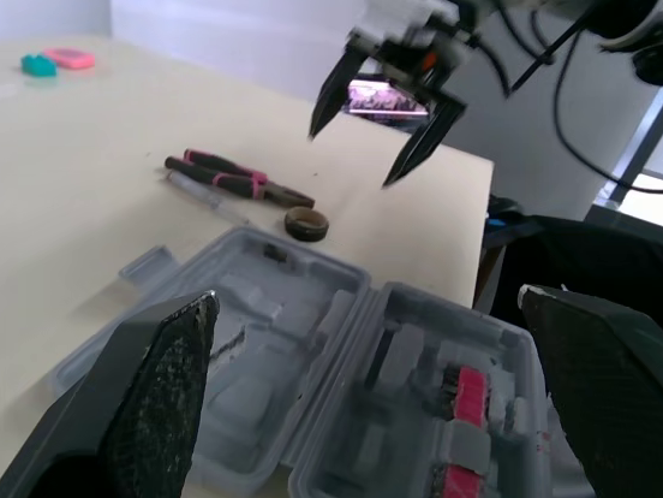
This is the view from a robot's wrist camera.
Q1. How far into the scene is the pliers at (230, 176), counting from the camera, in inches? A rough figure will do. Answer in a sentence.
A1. Along the camera's viewing axis, the pliers at (230, 176) is 18 inches out.

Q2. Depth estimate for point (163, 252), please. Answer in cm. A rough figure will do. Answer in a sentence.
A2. The estimated depth of point (163, 252) from the camera is 31 centimeters.

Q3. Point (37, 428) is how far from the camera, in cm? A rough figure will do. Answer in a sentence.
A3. Point (37, 428) is at a depth of 6 centimeters.

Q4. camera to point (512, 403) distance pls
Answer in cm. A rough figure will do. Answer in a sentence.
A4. The camera sees point (512, 403) at a depth of 26 centimeters.

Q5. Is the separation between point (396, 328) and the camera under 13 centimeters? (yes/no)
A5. no

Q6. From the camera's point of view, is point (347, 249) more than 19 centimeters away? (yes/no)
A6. yes

